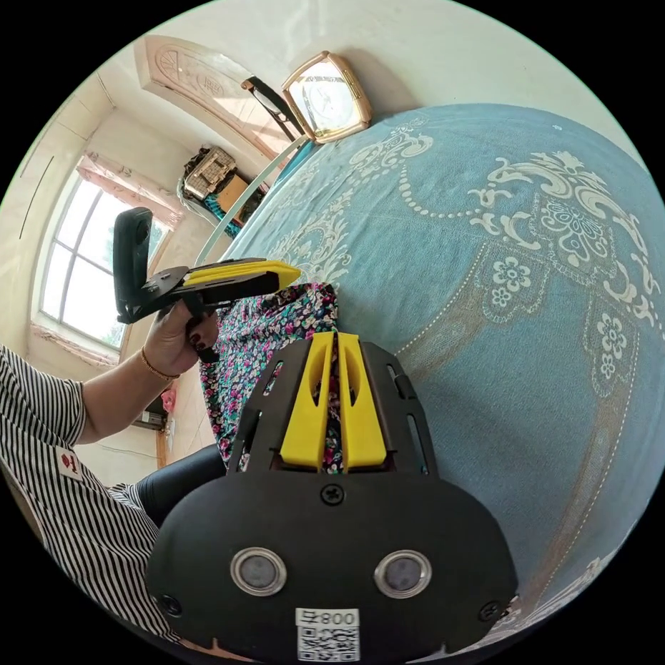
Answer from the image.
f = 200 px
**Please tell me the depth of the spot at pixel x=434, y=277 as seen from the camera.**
16.9 cm.

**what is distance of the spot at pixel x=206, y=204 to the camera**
155.4 cm.

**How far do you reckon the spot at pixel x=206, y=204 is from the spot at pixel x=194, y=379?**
192.4 cm.

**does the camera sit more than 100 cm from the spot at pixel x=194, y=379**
Yes.

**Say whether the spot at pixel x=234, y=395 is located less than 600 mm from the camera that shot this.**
Yes.

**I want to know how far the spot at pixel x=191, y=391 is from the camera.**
193.9 cm.

